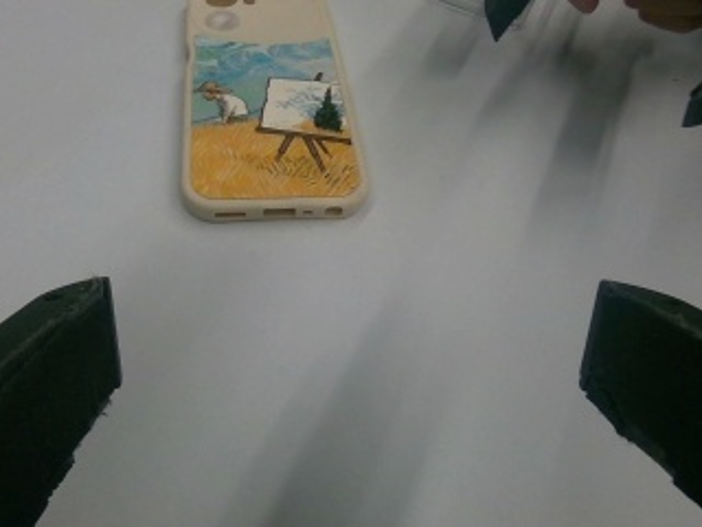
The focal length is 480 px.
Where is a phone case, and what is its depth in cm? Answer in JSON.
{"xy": [273, 165], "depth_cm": 20.6}
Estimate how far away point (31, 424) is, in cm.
6.4
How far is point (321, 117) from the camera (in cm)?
22.5
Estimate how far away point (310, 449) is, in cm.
16.0
